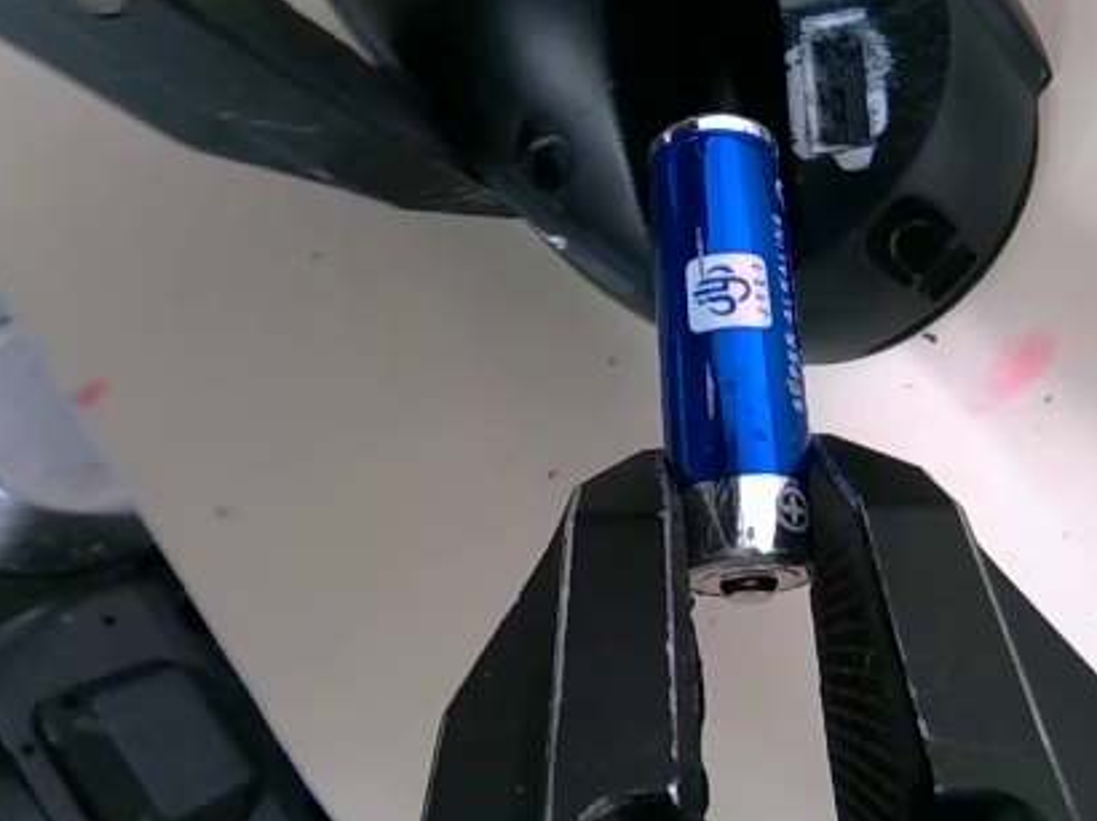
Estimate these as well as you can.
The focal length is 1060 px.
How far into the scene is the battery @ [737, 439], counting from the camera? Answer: Approx. 9.5 centimeters.
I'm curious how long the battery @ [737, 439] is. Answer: Approx. 4.8 centimeters.
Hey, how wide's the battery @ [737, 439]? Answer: Approx. 1.3 centimeters.
